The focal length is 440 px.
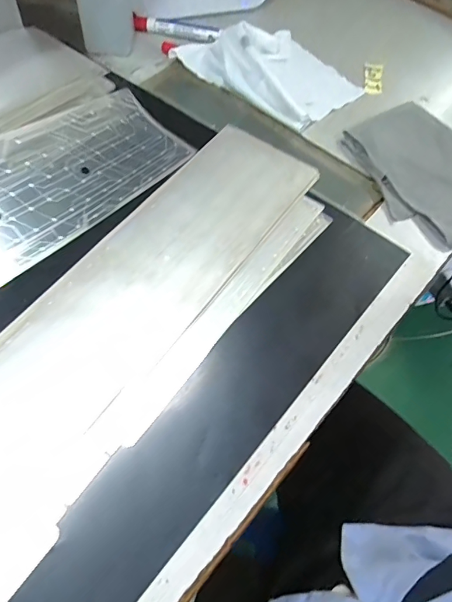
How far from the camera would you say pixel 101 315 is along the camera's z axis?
35.4cm

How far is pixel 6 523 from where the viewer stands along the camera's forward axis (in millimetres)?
277

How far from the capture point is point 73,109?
0.440m

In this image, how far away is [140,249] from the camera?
388 millimetres

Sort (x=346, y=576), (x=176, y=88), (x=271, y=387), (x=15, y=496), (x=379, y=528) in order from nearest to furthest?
(x=15, y=496) < (x=271, y=387) < (x=346, y=576) < (x=379, y=528) < (x=176, y=88)

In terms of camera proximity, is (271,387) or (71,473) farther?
(271,387)

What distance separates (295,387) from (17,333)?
219 mm

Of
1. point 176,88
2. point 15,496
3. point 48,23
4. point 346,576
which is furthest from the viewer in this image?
point 48,23

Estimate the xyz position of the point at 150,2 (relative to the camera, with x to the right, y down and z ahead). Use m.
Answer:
(-0.094, -0.372, 0.548)

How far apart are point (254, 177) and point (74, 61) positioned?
0.236m

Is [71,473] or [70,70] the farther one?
[70,70]

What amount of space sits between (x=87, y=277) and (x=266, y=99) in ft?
0.951

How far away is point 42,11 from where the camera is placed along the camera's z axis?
0.585 meters

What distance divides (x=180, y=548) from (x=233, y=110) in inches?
17.49

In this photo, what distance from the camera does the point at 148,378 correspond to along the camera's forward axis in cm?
33.4

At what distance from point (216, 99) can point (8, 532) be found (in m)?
0.468

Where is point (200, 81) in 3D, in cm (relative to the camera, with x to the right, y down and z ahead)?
(-3.0, -25.9, 52.0)

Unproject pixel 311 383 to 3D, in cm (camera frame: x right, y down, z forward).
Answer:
(6.6, 6.4, 34.0)

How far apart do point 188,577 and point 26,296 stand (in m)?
0.261

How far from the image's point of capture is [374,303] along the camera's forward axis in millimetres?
381

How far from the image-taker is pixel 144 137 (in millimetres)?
461

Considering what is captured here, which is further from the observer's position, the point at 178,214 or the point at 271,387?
the point at 178,214

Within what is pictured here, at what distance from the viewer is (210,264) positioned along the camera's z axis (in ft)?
1.257
